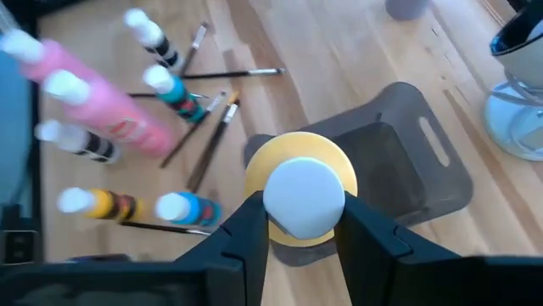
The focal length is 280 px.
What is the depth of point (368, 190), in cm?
34.0
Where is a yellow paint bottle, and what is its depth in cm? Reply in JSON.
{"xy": [100, 204], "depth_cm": 30.5}
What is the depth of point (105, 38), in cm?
48.0
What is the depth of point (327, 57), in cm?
40.2
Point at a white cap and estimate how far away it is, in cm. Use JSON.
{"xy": [19, 45], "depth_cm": 27.5}
